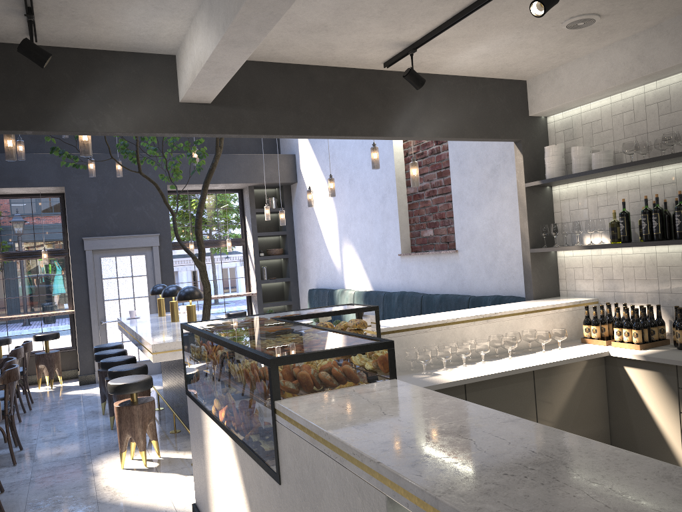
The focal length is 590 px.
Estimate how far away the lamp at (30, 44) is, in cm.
298.3
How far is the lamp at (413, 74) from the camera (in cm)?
393.8
